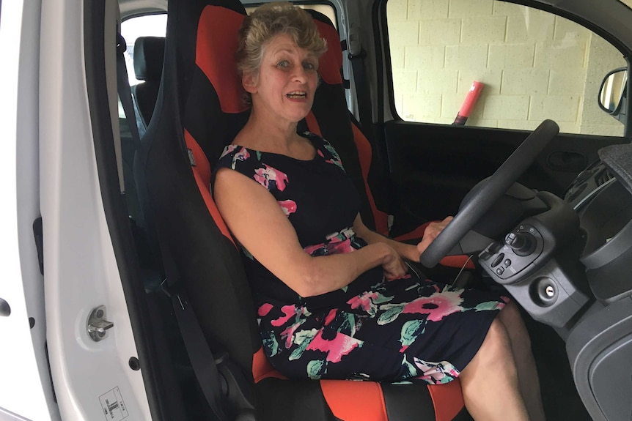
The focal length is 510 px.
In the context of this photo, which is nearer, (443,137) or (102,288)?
(102,288)

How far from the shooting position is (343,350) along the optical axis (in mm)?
1208

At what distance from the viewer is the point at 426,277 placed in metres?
1.62

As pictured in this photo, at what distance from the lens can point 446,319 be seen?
1.18 metres

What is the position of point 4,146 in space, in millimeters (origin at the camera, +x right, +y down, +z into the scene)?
(-526, -109, 864)

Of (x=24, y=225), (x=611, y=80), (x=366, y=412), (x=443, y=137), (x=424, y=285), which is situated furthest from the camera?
(x=443, y=137)

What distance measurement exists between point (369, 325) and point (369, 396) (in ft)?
0.56

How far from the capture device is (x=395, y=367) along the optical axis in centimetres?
118

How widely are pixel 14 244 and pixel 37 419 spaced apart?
14.4 inches

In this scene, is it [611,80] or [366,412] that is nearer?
[366,412]

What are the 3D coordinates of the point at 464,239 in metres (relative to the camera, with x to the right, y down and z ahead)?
(0.27, 0.05, 0.95)

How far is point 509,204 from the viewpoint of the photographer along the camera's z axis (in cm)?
93

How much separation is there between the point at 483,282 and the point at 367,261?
1.34ft

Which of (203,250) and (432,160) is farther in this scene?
(432,160)

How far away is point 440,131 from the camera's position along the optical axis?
2.14m

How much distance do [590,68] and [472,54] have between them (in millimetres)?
719

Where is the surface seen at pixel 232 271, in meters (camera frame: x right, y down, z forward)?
(-0.19, 0.14, 1.17)

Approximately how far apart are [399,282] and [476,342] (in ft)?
1.09

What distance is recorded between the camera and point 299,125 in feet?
5.54

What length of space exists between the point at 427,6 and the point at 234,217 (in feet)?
7.63

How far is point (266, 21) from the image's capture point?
4.45 ft

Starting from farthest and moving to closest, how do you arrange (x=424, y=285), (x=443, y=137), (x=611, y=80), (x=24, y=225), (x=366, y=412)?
(x=443, y=137) → (x=611, y=80) → (x=424, y=285) → (x=366, y=412) → (x=24, y=225)

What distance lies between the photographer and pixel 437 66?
10.2 feet
